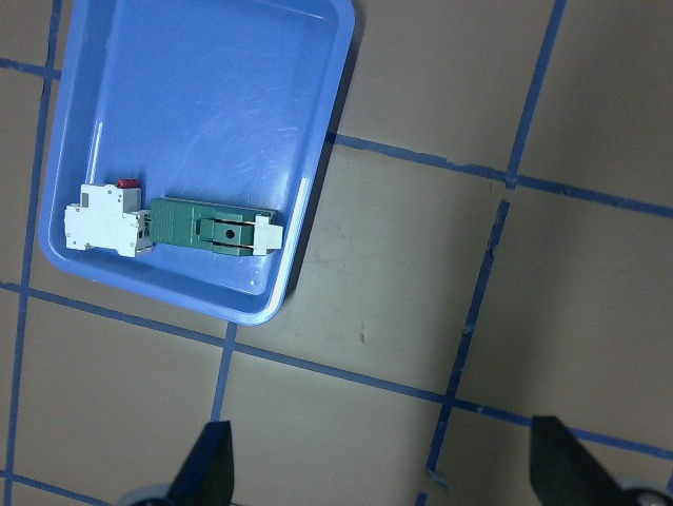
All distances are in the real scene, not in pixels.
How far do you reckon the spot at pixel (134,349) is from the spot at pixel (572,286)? 46.6 centimeters
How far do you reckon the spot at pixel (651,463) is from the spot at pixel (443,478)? 21.1 centimeters
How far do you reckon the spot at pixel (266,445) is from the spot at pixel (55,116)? 40.5 centimeters
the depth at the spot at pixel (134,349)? Looks like 54.5 centimeters.
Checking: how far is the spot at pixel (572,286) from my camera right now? It's roughly 47.0 centimeters from the lens.
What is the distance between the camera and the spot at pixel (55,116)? Close to 47.5 centimeters.
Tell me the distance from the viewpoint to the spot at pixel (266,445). Depth: 54.6 centimeters.
